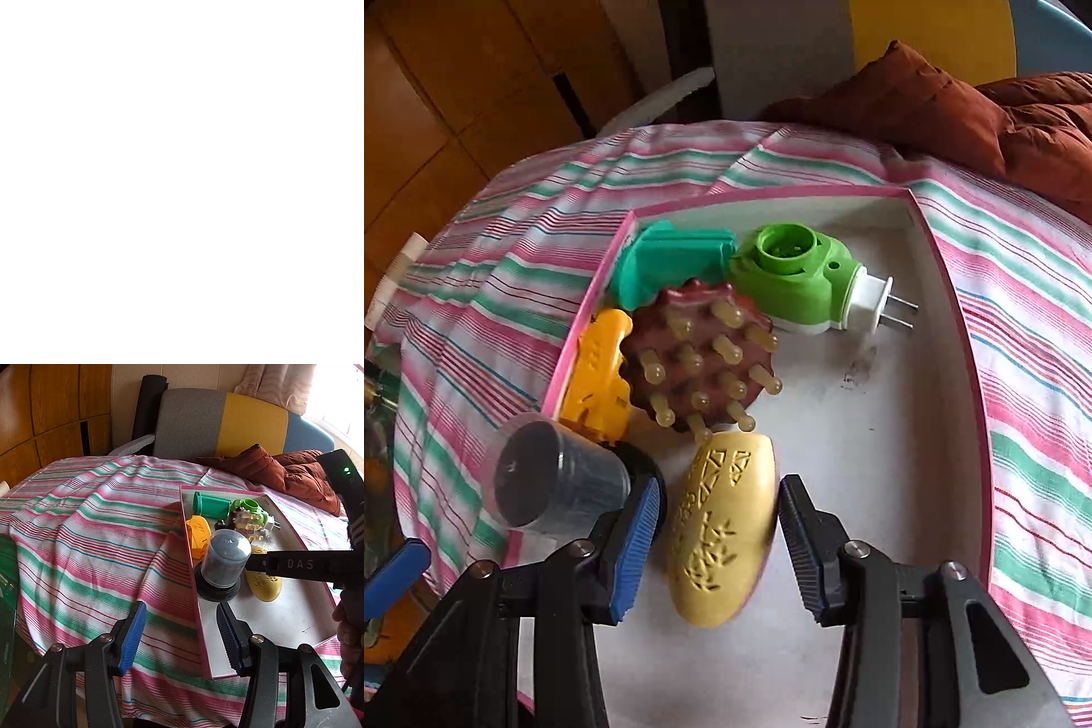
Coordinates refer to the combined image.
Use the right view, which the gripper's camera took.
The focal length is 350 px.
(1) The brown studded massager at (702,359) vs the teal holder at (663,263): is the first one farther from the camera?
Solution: no
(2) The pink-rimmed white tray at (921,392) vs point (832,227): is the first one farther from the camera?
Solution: no
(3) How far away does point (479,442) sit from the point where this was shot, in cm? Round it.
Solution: approx. 19 cm
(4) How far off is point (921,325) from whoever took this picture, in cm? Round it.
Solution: approx. 16 cm
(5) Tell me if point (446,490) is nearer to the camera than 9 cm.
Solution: no
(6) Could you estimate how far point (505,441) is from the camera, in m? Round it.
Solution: approx. 0.10 m
